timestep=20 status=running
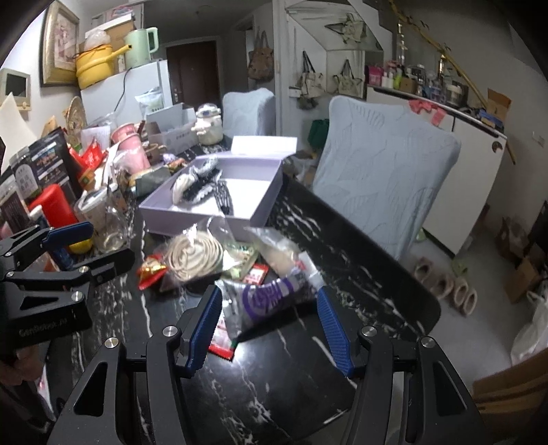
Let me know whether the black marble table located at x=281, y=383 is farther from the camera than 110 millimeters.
yes
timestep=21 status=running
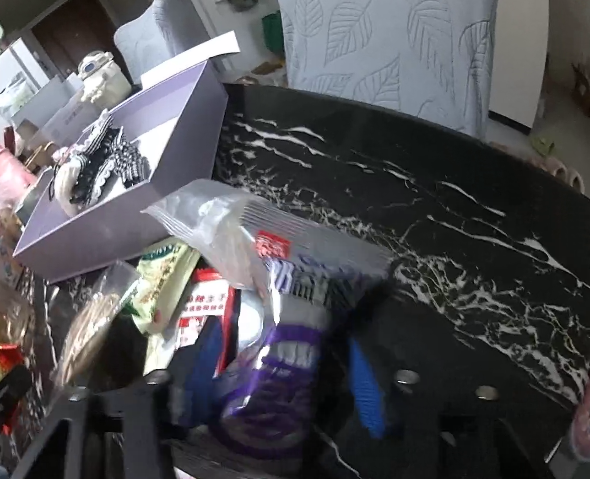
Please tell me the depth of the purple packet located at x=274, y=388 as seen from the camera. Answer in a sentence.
In this image, the depth of the purple packet located at x=274, y=388 is roughly 83 millimeters.
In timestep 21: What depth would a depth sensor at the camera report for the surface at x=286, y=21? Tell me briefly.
The surface at x=286, y=21 sits 437 millimeters from the camera.
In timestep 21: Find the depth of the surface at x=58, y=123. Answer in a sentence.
The estimated depth of the surface at x=58, y=123 from the camera is 428 millimeters.
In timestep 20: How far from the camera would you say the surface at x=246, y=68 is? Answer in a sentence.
The image puts the surface at x=246, y=68 at a depth of 2401 millimeters.
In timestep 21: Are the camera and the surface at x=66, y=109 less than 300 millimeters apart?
no
